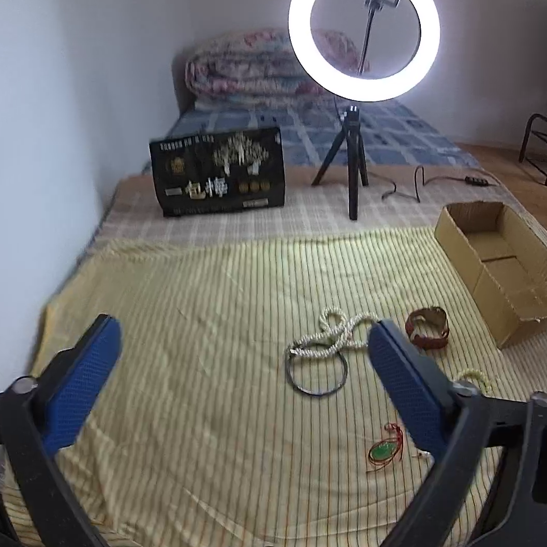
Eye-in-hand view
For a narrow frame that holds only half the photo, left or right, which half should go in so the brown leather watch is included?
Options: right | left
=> right
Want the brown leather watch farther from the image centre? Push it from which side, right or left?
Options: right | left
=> left
